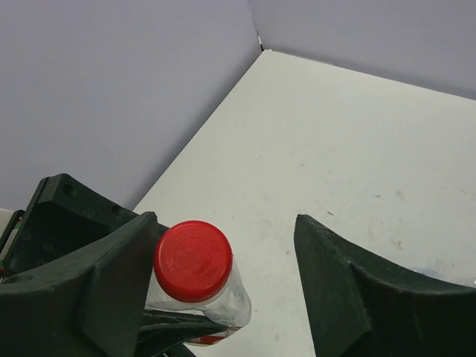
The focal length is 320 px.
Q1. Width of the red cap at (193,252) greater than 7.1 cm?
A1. no

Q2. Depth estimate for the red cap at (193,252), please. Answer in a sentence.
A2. Measured from the camera, the red cap at (193,252) is 0.127 m away.

